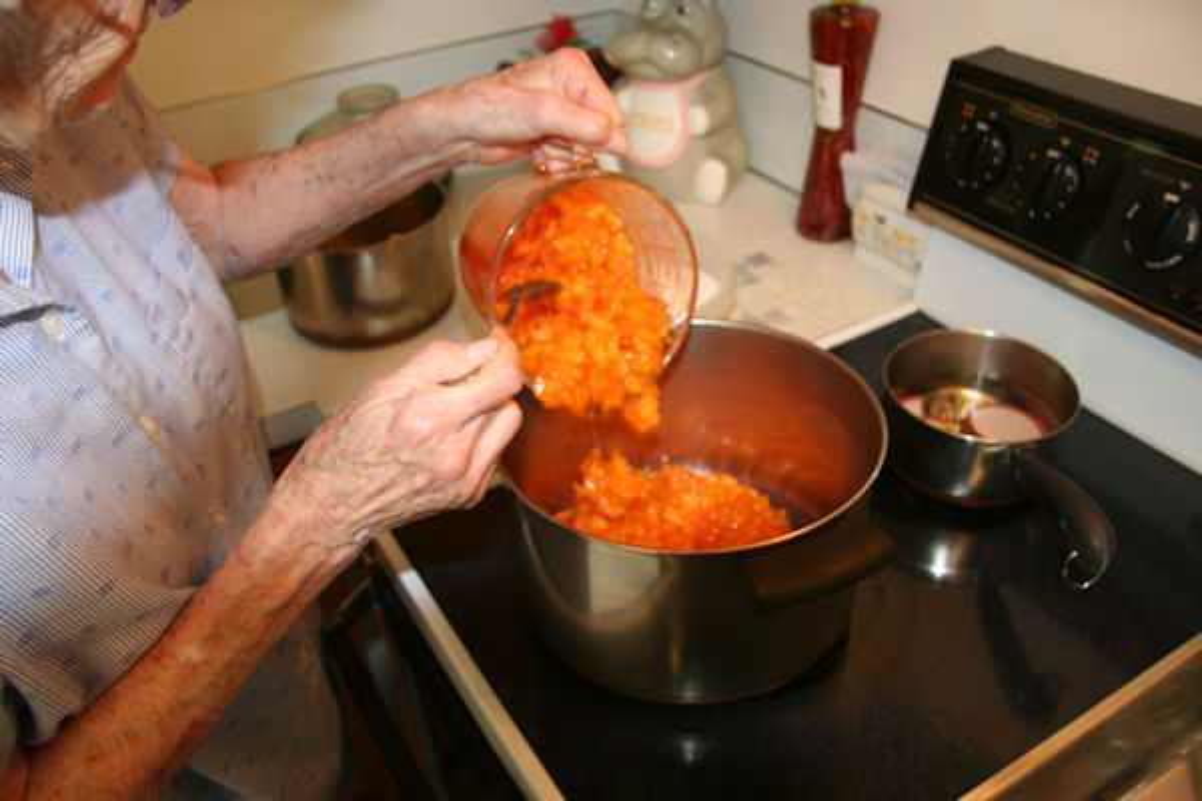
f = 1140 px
**Question:** Determine the physical width of the small saucepan.
**Answer:** The small saucepan has a width of 14.5 centimetres.

**Question:** Let me know the depth of the small saucepan.
**Answer:** The range from the camera to the small saucepan is 90.2 centimetres.

